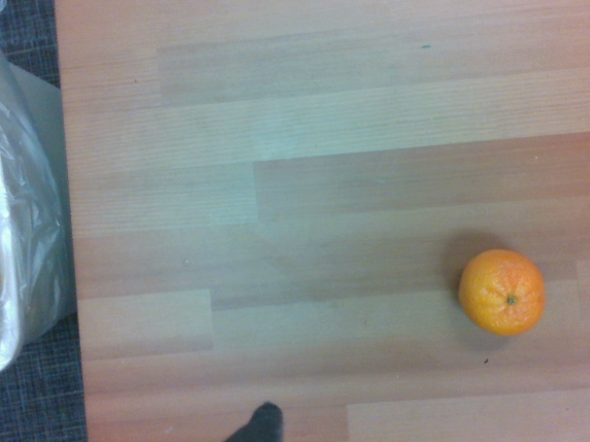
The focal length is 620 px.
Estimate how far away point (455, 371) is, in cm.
39.8
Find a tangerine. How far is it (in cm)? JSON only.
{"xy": [502, 292], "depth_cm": 35.9}
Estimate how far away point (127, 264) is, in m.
0.41
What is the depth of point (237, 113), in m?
0.41
